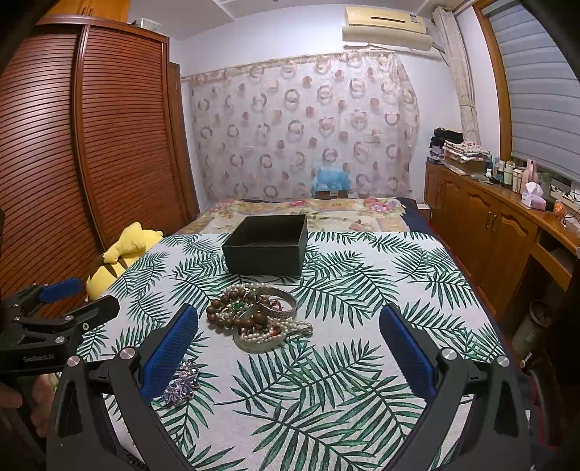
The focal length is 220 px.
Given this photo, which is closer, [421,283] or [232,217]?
[421,283]

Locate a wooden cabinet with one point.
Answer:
(486, 224)

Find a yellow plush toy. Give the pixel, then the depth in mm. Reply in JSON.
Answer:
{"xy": [120, 254], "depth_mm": 651}

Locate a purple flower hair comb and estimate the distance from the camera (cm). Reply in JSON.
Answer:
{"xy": [183, 384], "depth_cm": 19.0}

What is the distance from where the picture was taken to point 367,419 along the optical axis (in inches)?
5.93

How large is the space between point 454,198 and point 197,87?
8.949ft

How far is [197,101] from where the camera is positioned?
1.934 meters

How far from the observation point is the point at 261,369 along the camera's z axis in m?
0.218

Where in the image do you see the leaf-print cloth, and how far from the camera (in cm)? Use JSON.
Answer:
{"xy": [363, 290], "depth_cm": 31.4}

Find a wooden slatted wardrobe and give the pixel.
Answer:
(91, 145)

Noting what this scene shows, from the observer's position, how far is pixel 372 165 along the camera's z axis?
1985mm

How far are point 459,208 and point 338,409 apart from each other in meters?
1.759

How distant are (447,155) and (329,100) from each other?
119.0cm

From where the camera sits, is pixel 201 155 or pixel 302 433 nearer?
pixel 302 433

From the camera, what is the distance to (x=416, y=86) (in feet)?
4.950

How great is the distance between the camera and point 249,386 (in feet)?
0.650

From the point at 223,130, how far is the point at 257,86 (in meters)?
0.596

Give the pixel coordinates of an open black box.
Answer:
[266, 245]

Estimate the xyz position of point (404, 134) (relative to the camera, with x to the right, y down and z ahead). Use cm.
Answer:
(111.7, -106.4, 176.1)

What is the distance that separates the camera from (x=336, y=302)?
0.981ft

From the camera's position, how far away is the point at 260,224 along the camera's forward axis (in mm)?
463

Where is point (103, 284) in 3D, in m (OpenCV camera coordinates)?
(-0.625, 0.135, 0.552)

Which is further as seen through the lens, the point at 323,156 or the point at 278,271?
the point at 323,156
